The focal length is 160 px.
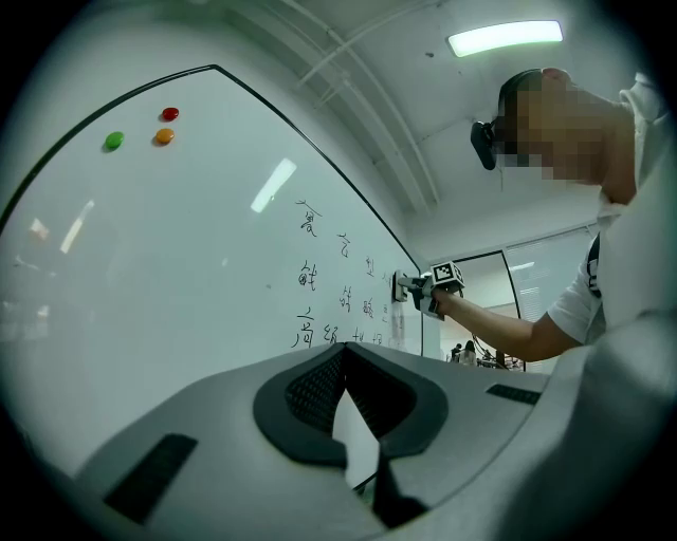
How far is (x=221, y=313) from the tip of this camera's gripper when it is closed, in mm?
166

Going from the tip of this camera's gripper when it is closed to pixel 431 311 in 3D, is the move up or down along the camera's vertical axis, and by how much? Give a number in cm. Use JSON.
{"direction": "down", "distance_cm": 7.3}

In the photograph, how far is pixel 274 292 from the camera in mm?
231

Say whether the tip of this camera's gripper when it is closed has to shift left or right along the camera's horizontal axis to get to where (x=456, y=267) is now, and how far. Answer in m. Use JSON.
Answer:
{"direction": "right", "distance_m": 0.336}

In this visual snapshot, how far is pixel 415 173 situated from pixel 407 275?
202.3 centimetres

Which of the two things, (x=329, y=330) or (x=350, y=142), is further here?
(x=350, y=142)

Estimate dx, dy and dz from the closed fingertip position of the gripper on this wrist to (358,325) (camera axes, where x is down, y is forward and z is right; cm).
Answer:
(8.5, 25.0, 3.5)

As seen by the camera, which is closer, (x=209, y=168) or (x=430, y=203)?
(x=209, y=168)

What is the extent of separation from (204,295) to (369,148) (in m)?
2.365

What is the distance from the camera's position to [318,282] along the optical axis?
0.301 meters

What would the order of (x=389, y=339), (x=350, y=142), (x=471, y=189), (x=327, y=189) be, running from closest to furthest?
1. (x=327, y=189)
2. (x=389, y=339)
3. (x=350, y=142)
4. (x=471, y=189)

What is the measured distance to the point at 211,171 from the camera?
0.595 ft

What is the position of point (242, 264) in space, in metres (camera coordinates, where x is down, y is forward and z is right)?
(-0.003, 0.203, -0.135)

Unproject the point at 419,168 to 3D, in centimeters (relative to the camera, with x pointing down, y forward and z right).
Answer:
(-137.9, 190.0, 111.1)

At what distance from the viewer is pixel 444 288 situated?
1.407 feet

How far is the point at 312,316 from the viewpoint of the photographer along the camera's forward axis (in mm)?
273

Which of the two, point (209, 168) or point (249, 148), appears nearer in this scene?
point (209, 168)

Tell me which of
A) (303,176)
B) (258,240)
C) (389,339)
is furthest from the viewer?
(389,339)

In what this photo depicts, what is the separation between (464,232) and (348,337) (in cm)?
230.9

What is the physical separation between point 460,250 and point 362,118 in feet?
6.438

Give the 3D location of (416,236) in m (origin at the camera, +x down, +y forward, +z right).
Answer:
(-0.459, 2.236, 1.139)

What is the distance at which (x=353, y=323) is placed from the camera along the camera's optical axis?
0.352 meters

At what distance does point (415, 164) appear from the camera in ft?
6.110

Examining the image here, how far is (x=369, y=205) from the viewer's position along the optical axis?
55.4cm

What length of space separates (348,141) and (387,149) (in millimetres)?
488

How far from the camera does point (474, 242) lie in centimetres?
169.0

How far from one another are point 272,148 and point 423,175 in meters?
2.418
